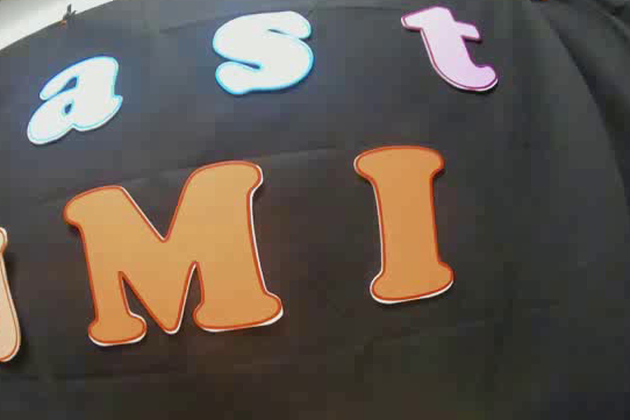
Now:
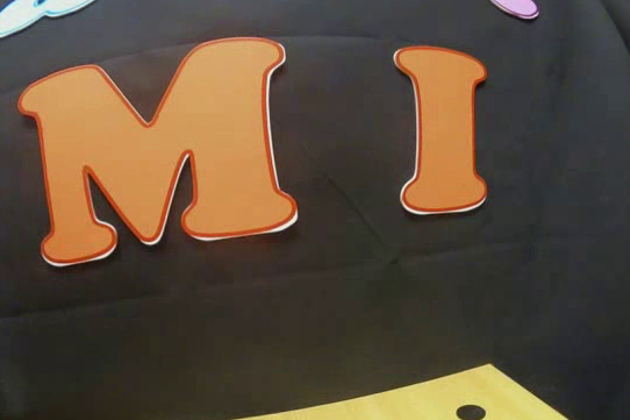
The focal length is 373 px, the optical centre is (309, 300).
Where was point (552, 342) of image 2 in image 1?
[545, 403]
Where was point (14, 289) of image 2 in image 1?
[66, 358]
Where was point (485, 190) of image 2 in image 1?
[451, 274]
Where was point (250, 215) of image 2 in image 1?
[246, 312]
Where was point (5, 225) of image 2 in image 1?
[58, 310]
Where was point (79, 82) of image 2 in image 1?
[109, 200]
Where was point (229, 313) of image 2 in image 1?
[236, 387]
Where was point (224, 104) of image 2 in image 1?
[220, 222]
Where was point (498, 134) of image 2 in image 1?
[460, 219]
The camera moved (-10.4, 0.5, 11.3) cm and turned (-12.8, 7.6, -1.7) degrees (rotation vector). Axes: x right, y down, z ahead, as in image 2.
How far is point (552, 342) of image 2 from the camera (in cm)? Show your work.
In image 1: (545, 403)
Lens distortion: too large to triangulate
Estimated depth ~ 68.8 cm
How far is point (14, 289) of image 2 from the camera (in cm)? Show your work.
In image 1: (66, 358)
Lens distortion: too large to triangulate
Estimated depth ~ 42.5 cm
